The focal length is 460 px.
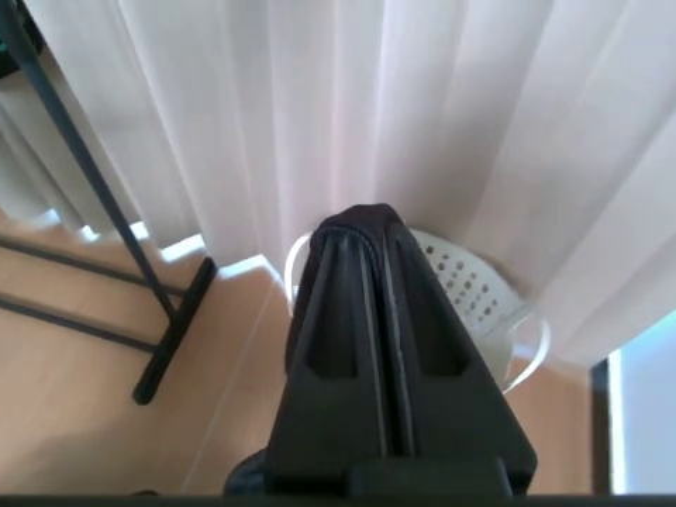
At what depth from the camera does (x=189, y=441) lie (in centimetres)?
100.9

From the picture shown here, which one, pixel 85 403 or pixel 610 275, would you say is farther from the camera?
pixel 85 403

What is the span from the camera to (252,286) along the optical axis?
4.079 ft

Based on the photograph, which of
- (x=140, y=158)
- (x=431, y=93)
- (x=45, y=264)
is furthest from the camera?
(x=45, y=264)

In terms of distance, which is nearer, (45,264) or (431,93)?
(431,93)

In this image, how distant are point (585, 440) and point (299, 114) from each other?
3.082ft

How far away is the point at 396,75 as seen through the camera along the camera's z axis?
2.160ft

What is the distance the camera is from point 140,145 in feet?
3.253

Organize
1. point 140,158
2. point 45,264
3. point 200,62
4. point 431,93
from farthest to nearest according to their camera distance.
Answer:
point 45,264
point 140,158
point 200,62
point 431,93

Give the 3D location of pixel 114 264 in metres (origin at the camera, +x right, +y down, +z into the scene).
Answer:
(-0.617, 0.029, 1.268)

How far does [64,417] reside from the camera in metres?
1.030

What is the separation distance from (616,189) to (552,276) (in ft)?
0.783

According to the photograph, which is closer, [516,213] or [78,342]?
[516,213]

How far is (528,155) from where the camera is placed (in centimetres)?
70.4

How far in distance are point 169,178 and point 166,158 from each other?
61 mm

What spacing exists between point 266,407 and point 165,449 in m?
0.233

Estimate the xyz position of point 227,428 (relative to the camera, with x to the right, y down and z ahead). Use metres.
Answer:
(-0.247, 0.394, 1.027)

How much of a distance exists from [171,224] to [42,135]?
34.9 cm

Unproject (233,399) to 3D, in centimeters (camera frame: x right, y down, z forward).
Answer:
(-24.3, 33.9, 106.6)

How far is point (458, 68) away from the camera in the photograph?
25.03 inches

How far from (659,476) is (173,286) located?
1.130 meters

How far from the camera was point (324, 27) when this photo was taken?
25.69 inches

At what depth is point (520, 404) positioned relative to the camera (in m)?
1.072
